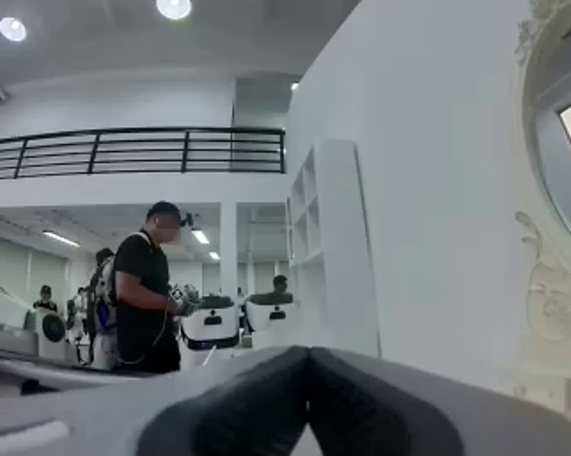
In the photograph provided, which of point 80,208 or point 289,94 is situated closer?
point 80,208

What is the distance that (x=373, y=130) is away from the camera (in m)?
1.313

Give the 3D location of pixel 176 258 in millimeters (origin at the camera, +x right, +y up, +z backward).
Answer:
(-2488, -695, -5932)

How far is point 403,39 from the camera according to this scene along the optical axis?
38.53 inches

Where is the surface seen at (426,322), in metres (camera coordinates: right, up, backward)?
(0.525, -0.362, -0.902)

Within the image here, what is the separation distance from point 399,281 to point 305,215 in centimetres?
85.7

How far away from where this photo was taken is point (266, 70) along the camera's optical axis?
13.558 feet

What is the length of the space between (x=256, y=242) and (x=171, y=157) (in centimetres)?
227.2

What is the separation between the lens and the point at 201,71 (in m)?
3.984

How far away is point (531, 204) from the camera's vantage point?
461 millimetres

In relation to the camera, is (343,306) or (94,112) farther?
(94,112)

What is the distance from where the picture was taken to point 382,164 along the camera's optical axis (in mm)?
1238

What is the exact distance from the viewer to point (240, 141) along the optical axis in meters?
3.860

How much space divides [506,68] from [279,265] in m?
5.745

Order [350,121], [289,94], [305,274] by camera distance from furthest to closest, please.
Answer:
[289,94]
[305,274]
[350,121]

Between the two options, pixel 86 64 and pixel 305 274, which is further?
pixel 86 64

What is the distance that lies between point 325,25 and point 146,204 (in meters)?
4.486

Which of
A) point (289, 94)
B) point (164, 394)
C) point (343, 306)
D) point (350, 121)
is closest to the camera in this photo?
point (164, 394)

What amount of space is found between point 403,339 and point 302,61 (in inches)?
186.74

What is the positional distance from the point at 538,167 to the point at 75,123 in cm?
526.9

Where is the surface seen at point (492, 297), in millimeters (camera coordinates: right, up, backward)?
(576, -203, -618)

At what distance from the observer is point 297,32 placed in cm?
436.9

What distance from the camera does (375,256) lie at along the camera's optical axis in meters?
1.316
